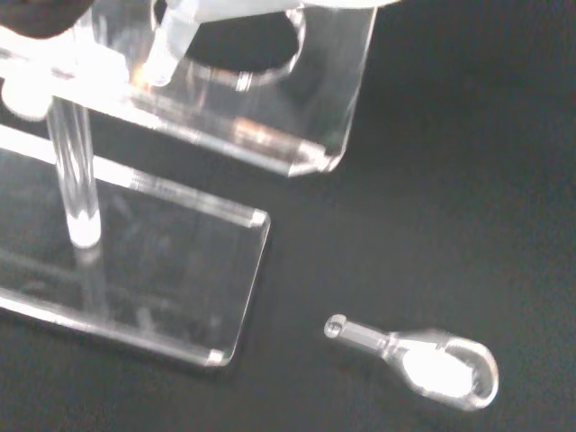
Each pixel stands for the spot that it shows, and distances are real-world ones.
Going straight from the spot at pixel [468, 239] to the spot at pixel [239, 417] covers 20.0 cm.
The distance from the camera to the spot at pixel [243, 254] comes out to 34.0 cm.
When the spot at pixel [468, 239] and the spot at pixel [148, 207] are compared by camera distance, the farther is the spot at pixel [468, 239].
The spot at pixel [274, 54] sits 42.1 cm from the camera.
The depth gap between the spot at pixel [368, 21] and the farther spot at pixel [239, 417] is 11.8 cm.
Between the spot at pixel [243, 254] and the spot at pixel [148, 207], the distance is 6.5 cm.
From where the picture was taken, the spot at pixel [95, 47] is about 16.7 cm away.
